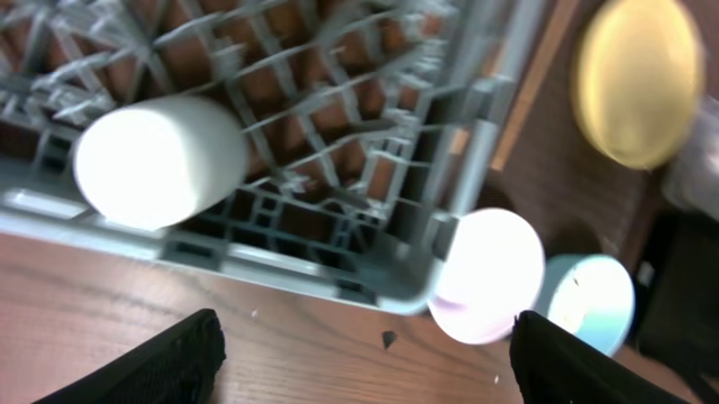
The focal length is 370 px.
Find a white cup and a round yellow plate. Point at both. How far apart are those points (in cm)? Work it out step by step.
White cup: pixel (161, 152), depth: about 16.5 cm
Round yellow plate: pixel (640, 61), depth: about 40.4 cm
Offset in the image plane: about 42.6 cm
Depth offset = 40.4 - 16.5 = 23.9 cm
Straight-line distance = sqrt(offset in the image plane^2 + depth offset^2) = sqrt(42.6^2 + 23.9^2) = 48.8 cm
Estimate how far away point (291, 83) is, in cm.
27.2
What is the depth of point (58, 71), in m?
0.216
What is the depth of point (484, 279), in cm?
36.2
